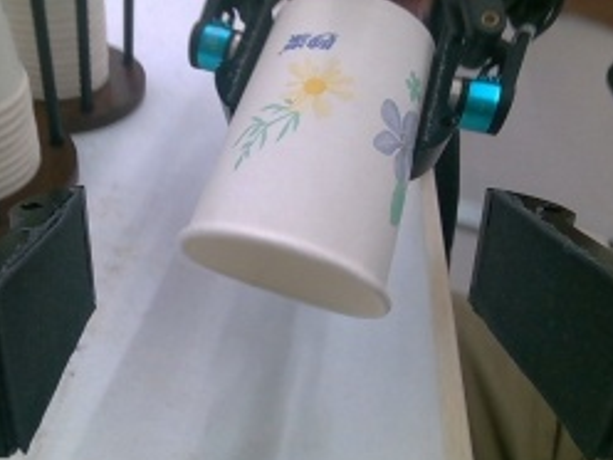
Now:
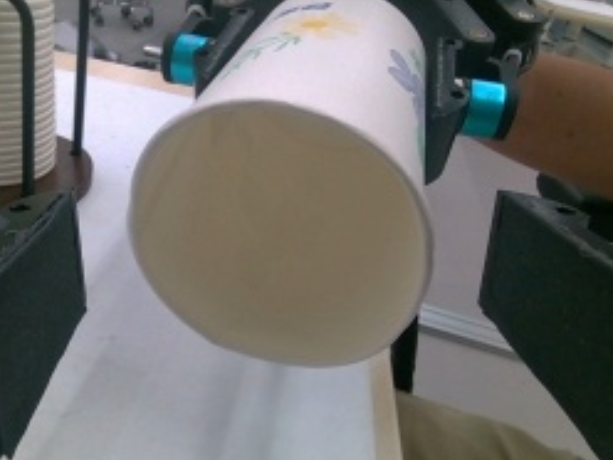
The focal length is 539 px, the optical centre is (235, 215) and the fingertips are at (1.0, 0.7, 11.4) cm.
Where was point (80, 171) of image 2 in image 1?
[133, 83]
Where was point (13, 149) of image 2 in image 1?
[71, 62]
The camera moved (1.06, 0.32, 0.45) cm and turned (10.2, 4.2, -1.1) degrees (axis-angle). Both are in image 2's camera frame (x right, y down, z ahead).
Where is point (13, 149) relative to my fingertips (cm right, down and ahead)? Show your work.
In image 1: (71, 62)
Lens distortion: small
Corrected for the turn = (71, 62) rotated by (-10.2, -4.2, 1.1) degrees = (35, 156)
Parallax in x = 35 − 13 = 22 px
Pixels from centre = 35 − 235 = -200 px
Depth = (focal length × move right − pixels from centre × move ahead) ÷ parallax = (539 × 1.06 − (-200) × 0.45) ÷ 22 = (571.34 − (-90)) ÷ 22 = 661.34 ÷ 22 = 30.1 cm
Right of the camera = (x − centre x) × depth ÷ focal length = (13 − 235) × 30.1 ÷ 539 = -12.4 cm
Down from the camera = (y − centre y) × depth ÷ focal length = (149 − 215) × 30.1 ÷ 539 = -3.7 cm
Offset = (right, down, depth) − fingertips = (-12.4, -3.7, 30.1) − (1.0, 0.7, 11.4) = (-13.4, -4.4, 18.7) cm
Is that point where the fingertips would close? no
